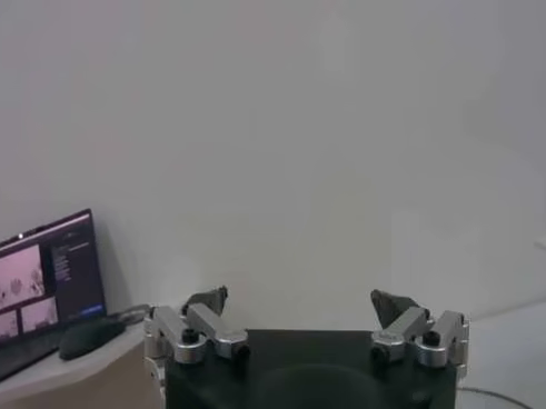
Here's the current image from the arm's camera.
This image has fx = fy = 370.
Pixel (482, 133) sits 63.4 cm from the camera.
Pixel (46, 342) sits 72.2 cm from the camera.
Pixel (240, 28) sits 74.5 cm from the camera.
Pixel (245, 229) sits 75.8 cm from the camera.
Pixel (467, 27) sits 63.5 cm from the camera.
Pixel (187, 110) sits 78.3 cm from the camera.
